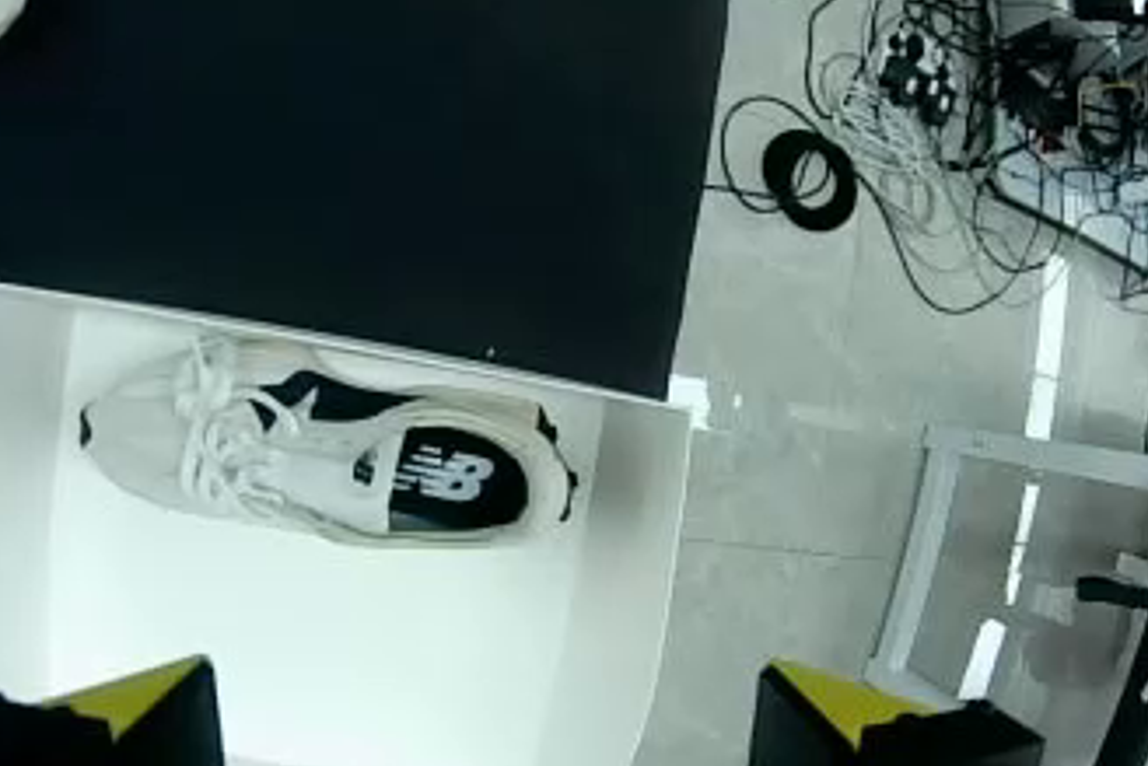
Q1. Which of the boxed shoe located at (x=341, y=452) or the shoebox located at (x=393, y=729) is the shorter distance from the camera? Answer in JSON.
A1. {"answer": "boxed shoe"}

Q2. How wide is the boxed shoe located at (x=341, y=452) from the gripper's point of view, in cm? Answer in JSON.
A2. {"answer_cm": 8.2}

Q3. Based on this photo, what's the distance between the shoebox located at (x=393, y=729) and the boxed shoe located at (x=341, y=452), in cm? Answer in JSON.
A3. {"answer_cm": 22.8}

